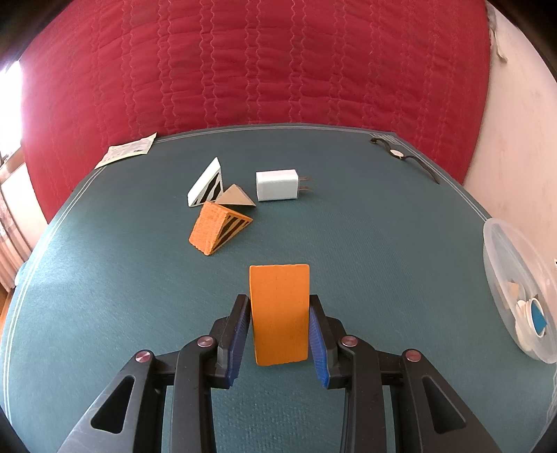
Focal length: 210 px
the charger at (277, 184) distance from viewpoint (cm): 21.4
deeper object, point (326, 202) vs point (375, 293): point (326, 202)
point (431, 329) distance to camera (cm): 12.7
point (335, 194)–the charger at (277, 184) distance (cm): 7.6
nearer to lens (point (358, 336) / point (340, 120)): point (358, 336)
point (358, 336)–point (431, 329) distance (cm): 6.6
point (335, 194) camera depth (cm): 24.6
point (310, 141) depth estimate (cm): 37.0
